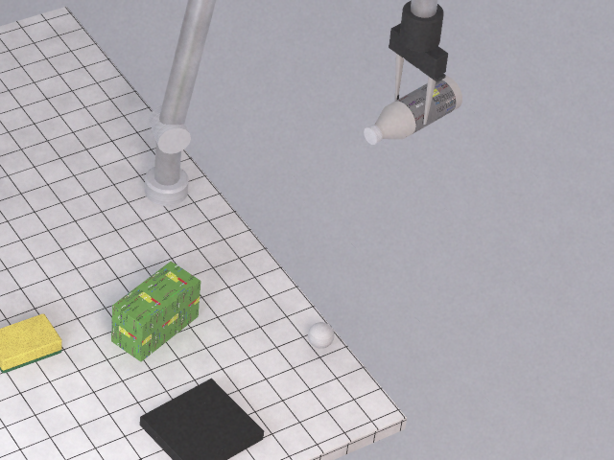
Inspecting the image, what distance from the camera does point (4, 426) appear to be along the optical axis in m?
2.950

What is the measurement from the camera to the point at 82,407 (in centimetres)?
298.9

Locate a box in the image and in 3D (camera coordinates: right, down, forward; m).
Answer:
(201, 425), at (-0.151, 0.280, 2.958)

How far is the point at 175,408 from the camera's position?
9.764 feet

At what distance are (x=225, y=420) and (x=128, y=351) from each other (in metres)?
0.203

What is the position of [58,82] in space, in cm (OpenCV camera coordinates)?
(-42.3, -25.0, 350.4)

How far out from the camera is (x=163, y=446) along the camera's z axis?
9.638 ft

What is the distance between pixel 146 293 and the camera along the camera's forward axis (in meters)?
3.054

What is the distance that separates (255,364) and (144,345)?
0.170 m

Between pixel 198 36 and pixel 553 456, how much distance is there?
1458 millimetres

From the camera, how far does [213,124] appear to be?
15.743 ft

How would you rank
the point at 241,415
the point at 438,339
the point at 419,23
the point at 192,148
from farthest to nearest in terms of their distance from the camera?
the point at 192,148 > the point at 438,339 > the point at 419,23 > the point at 241,415

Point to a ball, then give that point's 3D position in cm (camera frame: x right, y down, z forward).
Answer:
(320,334), at (2.1, 15.7, 308.8)

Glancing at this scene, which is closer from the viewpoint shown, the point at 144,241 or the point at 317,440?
the point at 317,440

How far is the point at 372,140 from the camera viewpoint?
332.8 cm

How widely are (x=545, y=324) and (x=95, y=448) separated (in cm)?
170.1

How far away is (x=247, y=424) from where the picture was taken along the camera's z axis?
116.82 inches

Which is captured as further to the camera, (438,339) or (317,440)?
(438,339)

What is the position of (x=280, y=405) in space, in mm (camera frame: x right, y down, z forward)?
(-39, 258, 3025)
